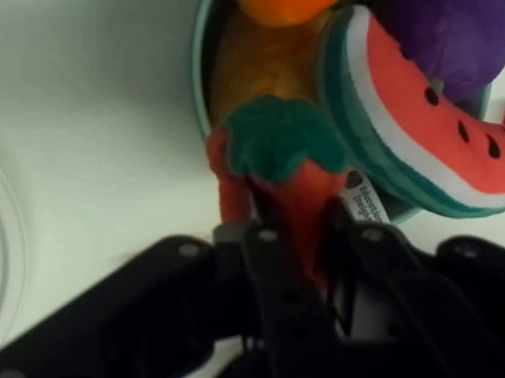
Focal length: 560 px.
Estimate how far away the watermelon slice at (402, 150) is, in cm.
23.3
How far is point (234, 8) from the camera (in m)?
0.272
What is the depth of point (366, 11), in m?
0.233
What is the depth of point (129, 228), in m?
0.331
